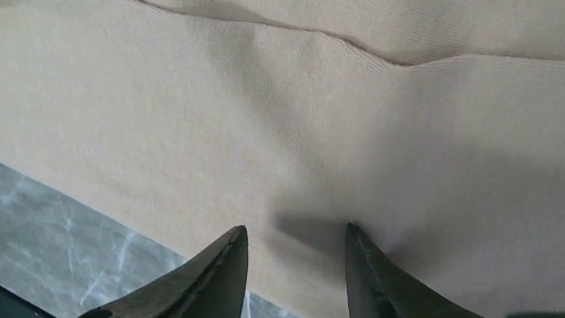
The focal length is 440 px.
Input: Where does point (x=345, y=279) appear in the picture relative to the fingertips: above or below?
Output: Below.
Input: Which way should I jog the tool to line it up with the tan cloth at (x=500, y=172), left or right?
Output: Right.
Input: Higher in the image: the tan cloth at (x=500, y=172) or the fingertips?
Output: The tan cloth at (x=500, y=172).
